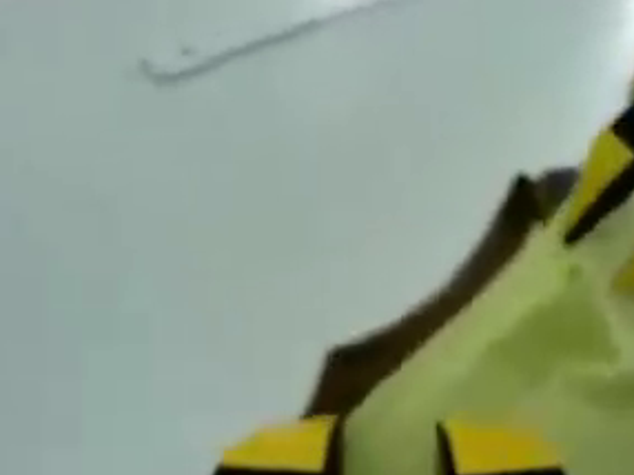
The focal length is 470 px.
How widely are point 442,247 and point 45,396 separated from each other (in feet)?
0.543

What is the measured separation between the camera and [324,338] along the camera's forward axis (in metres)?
0.161

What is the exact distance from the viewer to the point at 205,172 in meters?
0.221

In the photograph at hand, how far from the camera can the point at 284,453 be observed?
3.61 inches

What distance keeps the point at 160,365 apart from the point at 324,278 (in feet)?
0.227

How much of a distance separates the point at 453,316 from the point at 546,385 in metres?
0.041

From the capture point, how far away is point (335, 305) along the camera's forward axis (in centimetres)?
17.0

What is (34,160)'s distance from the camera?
0.235m

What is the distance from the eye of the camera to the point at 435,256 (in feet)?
0.605

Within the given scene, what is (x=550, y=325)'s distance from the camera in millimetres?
148

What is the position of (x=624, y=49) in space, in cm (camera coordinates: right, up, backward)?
(27.2, 17.1, -33.6)

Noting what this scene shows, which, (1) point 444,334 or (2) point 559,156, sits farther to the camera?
(2) point 559,156

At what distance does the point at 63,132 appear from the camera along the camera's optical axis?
0.252 metres

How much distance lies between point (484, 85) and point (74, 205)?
24.8 cm

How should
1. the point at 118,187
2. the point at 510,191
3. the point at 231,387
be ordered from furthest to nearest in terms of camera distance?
the point at 118,187 > the point at 510,191 > the point at 231,387

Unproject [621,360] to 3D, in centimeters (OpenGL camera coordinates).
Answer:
(10.5, -4.5, -13.7)

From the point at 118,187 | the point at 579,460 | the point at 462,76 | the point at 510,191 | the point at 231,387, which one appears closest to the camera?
the point at 579,460

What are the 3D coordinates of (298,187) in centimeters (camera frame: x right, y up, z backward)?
(-0.9, 2.2, -21.2)

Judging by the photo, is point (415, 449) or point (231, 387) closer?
point (415, 449)

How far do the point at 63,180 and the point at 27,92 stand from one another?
0.433ft

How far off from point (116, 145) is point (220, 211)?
3.43 inches

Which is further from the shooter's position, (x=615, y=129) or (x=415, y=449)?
(x=615, y=129)

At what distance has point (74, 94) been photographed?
282 mm
